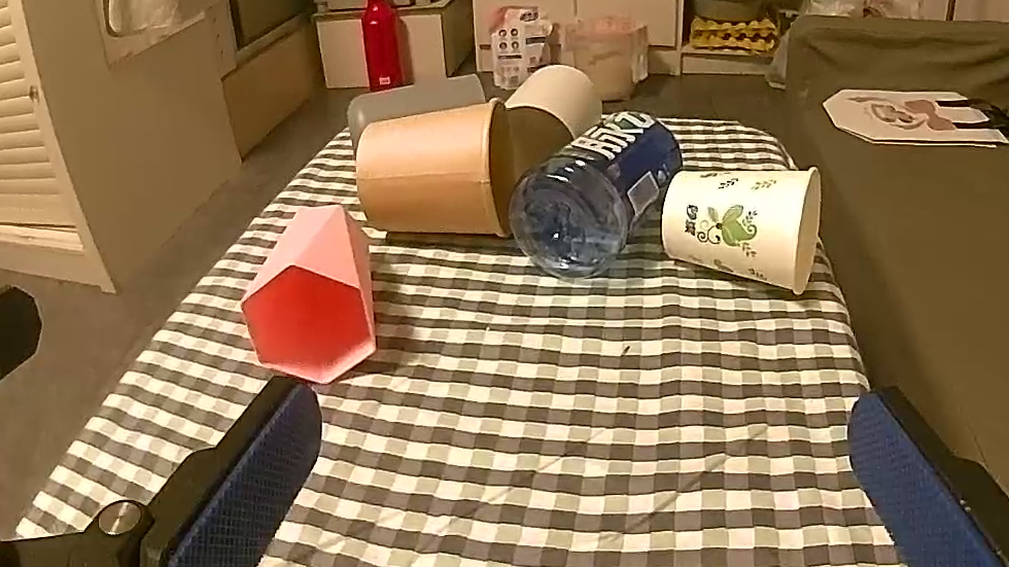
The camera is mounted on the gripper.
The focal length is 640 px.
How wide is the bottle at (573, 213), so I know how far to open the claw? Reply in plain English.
The width of the bottle at (573, 213) is 6 centimeters.

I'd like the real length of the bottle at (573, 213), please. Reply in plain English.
The estimated length of the bottle at (573, 213) is 12 centimeters.

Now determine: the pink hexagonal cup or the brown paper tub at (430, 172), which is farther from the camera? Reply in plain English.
Between the pink hexagonal cup and the brown paper tub at (430, 172), the one lying at greater depth is the brown paper tub.

